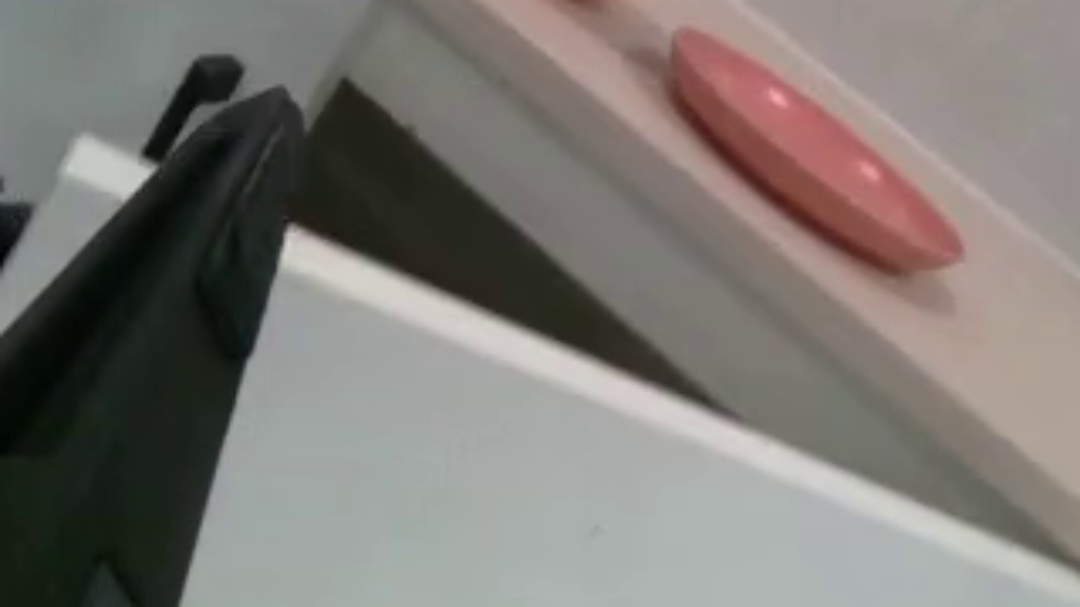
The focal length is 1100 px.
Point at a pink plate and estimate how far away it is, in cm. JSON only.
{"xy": [858, 220], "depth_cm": 43.1}
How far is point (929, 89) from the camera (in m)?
0.962
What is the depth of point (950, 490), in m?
0.381
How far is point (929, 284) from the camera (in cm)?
50.3
